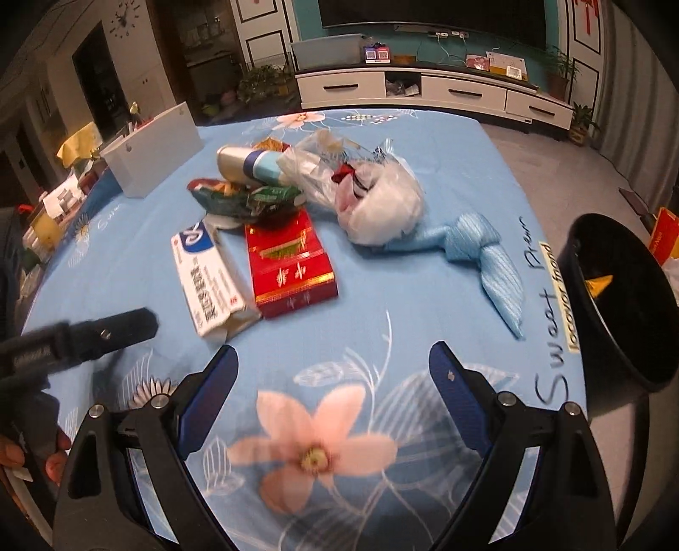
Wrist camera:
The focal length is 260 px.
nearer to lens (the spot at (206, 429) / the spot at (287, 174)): The spot at (206, 429).
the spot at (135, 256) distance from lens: 26.4 centimetres.
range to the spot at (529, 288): 16.4 centimetres.
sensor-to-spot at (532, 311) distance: 15.2 centimetres.
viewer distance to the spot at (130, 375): 16.3 centimetres.
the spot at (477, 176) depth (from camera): 26.3 centimetres.
